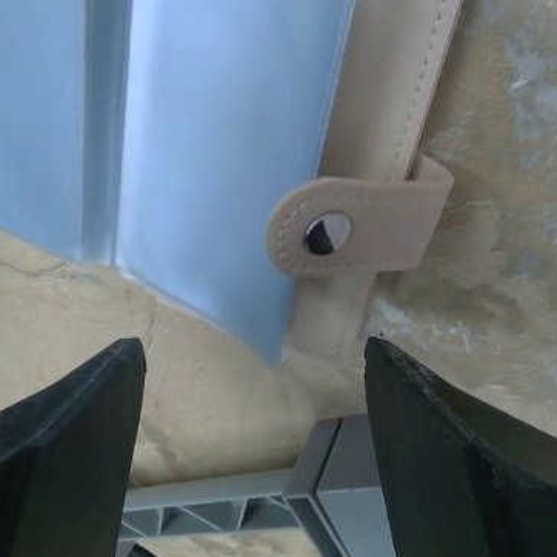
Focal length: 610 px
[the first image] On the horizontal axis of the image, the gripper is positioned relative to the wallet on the right.
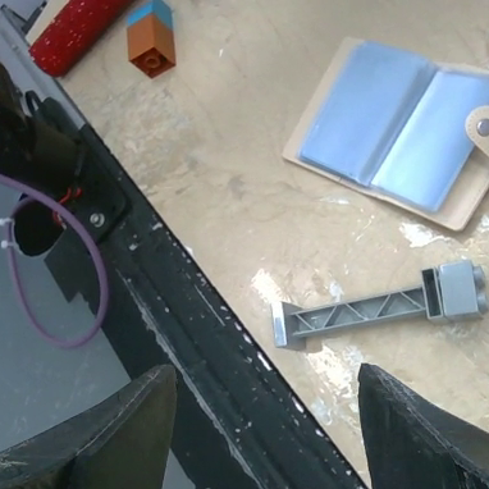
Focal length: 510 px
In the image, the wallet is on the right.
